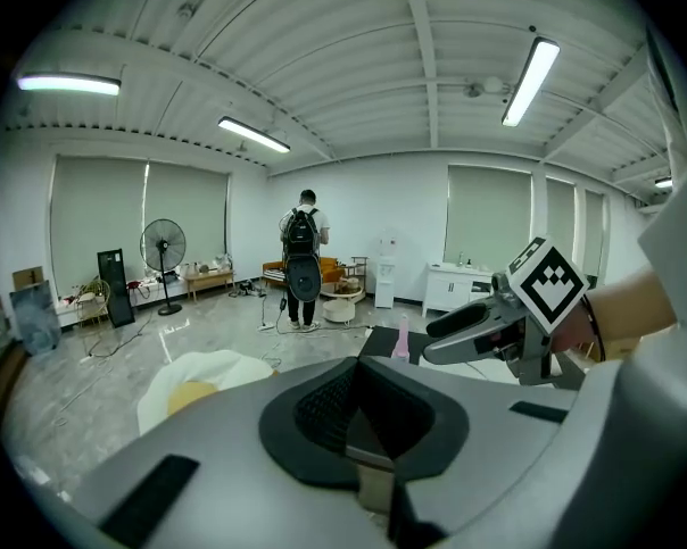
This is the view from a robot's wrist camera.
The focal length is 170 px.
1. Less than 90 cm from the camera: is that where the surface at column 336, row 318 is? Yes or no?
No.
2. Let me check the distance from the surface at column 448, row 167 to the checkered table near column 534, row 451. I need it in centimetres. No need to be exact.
No checkered table in view, so I can't say.
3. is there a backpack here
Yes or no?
Yes.
